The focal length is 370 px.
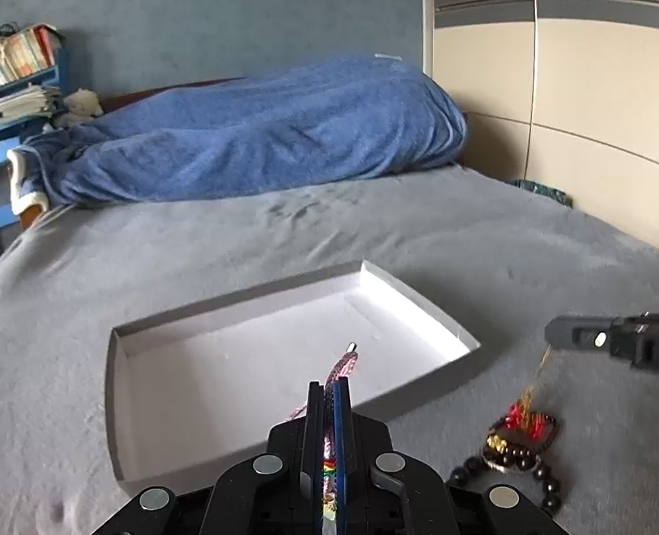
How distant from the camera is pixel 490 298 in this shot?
0.42 metres

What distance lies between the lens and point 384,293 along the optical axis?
1.320 ft

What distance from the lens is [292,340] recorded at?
1.152 ft

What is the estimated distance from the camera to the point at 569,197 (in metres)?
1.26

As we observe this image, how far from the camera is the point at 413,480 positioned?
0.07 m

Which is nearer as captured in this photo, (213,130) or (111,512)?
(111,512)

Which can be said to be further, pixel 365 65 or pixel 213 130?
pixel 365 65

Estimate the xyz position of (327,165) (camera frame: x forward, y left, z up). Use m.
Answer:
(1.001, 0.007, 0.286)

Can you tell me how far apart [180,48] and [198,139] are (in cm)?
88.4

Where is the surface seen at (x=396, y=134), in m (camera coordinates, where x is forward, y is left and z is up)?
(1.004, -0.193, 0.388)

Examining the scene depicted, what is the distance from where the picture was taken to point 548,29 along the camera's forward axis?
3.603 feet

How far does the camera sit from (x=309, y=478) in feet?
0.23

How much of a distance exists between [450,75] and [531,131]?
656 millimetres

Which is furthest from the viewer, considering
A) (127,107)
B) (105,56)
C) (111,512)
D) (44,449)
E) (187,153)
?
(105,56)

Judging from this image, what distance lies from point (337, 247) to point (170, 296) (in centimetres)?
26.1

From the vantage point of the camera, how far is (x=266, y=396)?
28.4 centimetres

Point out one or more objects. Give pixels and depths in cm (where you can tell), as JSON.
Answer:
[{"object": "thin gold strand", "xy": [544, 365]}, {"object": "grey bed", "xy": [223, 243], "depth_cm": 58.4}, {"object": "blue blanket", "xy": [259, 142], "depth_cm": 96.2}, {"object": "pink woven bracelet", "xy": [339, 371]}, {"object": "shallow grey cardboard tray", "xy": [420, 374]}]
